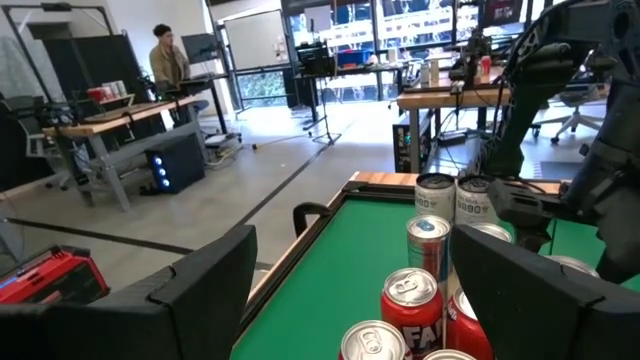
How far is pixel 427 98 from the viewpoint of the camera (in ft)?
5.978

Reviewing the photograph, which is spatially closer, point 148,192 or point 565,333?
point 565,333

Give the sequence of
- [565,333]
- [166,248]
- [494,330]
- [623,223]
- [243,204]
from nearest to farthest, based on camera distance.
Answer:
1. [565,333]
2. [494,330]
3. [623,223]
4. [166,248]
5. [243,204]

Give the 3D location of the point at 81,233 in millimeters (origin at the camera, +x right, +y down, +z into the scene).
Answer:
(-2304, 480, 3056)

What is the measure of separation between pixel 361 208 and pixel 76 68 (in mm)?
1707

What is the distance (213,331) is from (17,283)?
7.372 ft

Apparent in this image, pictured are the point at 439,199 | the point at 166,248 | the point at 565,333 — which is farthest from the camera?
the point at 166,248

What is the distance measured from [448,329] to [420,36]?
4300 millimetres

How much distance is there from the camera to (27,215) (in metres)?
3.644

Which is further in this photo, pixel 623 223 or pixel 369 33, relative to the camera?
pixel 369 33

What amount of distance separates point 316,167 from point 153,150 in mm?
1768

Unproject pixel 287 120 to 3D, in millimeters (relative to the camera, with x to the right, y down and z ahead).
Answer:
(-609, -1067, 5529)

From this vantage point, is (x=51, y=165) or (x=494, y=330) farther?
(x=51, y=165)

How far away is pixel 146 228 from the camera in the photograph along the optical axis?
2.932 metres

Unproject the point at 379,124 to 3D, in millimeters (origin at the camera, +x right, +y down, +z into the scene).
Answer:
(809, -844, 4671)

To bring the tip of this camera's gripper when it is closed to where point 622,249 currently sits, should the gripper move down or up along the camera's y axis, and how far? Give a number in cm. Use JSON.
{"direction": "down", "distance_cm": 3.9}

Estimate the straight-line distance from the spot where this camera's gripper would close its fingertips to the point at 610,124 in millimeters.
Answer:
304

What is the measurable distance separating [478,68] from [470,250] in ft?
7.411

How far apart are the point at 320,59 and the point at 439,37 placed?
147.5cm

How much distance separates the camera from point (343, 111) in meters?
5.408

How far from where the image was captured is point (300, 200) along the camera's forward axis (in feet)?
9.674

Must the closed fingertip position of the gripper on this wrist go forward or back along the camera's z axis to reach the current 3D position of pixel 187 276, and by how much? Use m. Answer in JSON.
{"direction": "back", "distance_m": 0.040}

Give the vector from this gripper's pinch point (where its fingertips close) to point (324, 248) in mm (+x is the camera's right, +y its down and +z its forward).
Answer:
(-7, 124, 602)

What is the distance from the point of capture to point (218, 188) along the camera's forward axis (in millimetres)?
3564

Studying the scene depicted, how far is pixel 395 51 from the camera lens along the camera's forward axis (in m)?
3.841

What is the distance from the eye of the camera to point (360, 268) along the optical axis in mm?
634

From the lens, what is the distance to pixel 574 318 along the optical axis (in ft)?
0.198
